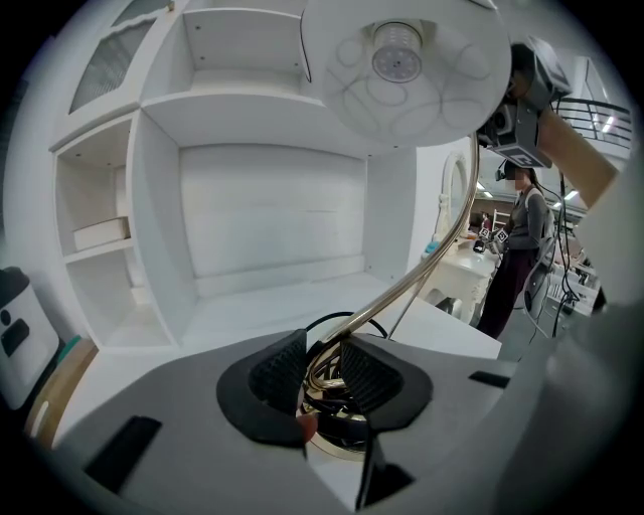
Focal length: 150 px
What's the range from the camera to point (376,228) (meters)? Around 0.60 m.
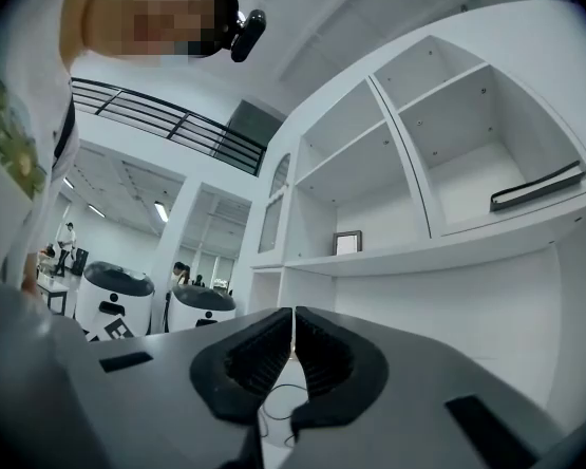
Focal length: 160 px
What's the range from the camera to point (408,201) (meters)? Around 0.45 m.
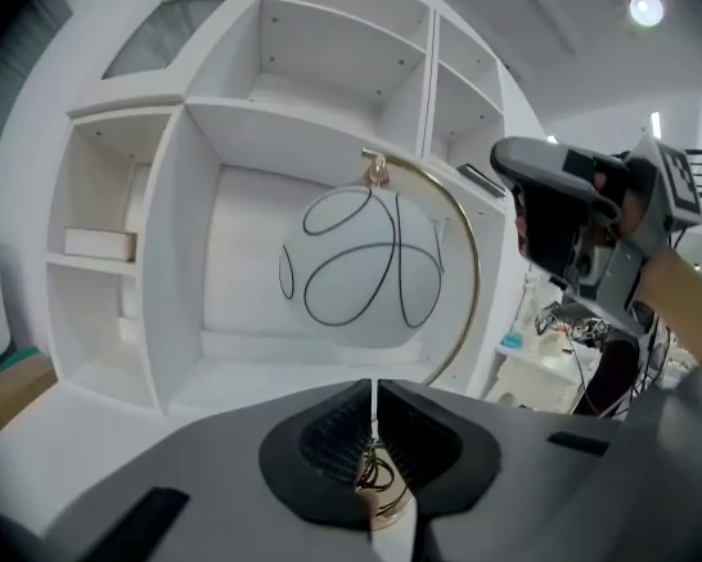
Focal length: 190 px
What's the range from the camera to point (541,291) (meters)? Around 0.92 m.
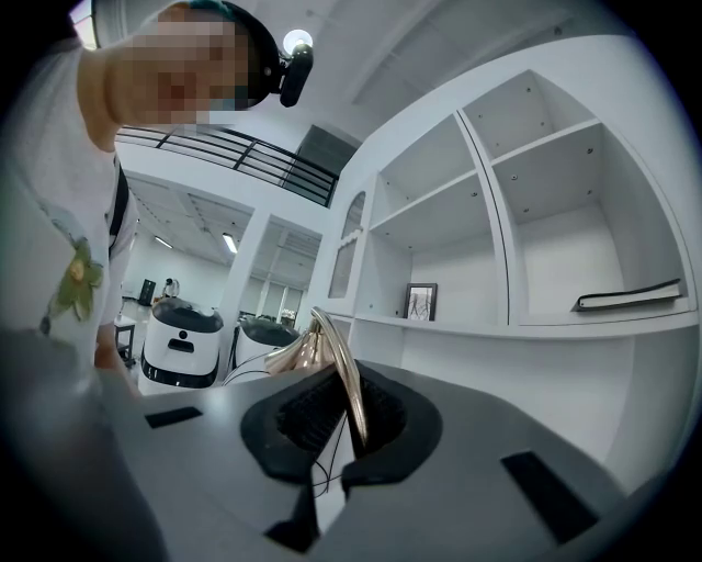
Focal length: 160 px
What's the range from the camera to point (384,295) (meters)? Around 0.59 m.
